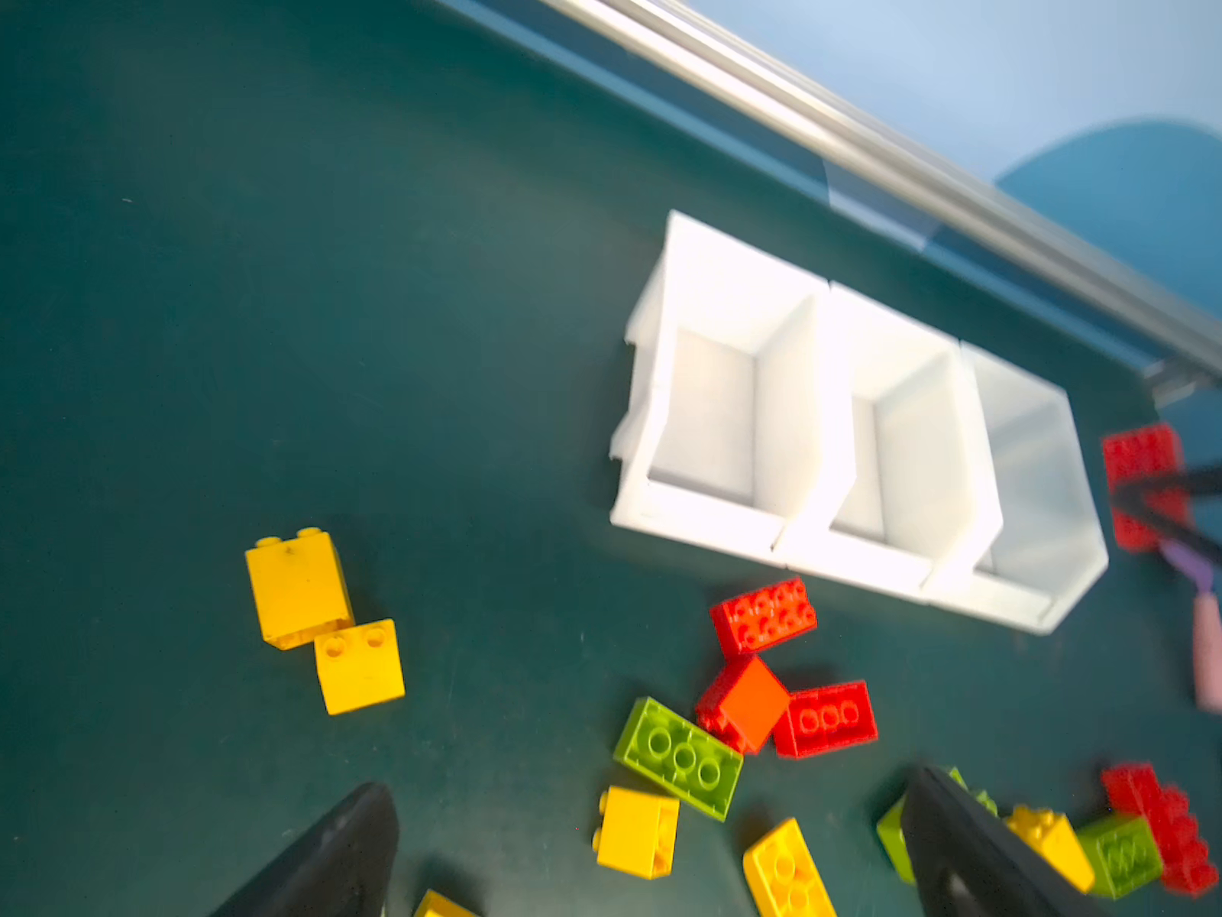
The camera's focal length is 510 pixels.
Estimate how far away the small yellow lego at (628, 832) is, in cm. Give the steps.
True size ≈ 4.0 cm
Endpoints: (601, 827), (675, 841)
Size in the image = sqrt((675 - 601)^2 + (841 - 827)^2) = 75 px
Distance from the camera = focal length * true size / size in the image = 510 * 4.0 / 75 = 27.2 cm
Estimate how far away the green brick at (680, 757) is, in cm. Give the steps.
True size ≈ 7.0 cm
Endpoints: (626, 725), (734, 790)
Size in the image = sqrt((734 - 626)^2 + (790 - 725)^2) = 126 px
Distance from the camera = focal length * true size / size in the image = 510 * 7.0 / 126 = 28.3 cm
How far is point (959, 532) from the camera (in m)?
0.34
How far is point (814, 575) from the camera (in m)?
0.37
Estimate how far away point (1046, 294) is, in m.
0.59
